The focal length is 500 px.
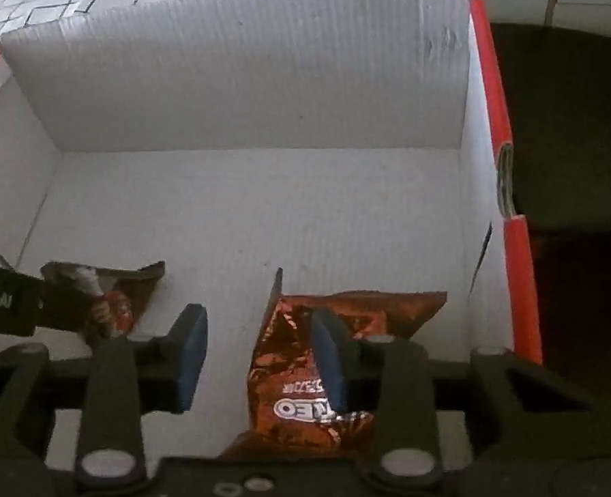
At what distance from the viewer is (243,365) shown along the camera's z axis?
0.788ft

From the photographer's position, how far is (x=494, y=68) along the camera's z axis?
174 millimetres

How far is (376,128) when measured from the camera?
0.279 meters

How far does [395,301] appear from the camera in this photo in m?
0.202

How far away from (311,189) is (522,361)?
8.35 inches

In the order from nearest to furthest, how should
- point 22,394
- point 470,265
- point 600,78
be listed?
point 22,394, point 470,265, point 600,78

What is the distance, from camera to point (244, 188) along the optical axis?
294 millimetres

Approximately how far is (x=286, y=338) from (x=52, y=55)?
208 millimetres

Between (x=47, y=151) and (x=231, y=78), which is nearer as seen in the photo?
(x=231, y=78)

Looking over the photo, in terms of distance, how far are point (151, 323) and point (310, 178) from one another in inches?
4.72

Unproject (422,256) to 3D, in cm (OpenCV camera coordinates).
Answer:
(6.0, 0.5, 25.7)

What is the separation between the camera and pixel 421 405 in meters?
0.073

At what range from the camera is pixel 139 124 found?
29.8 cm

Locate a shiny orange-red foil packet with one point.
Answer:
[306,364]

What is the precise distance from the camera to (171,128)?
0.979ft

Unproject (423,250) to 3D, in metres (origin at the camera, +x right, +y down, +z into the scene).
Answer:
(0.061, 0.002, 0.258)

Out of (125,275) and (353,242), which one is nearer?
(125,275)

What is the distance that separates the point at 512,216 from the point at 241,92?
0.174 meters
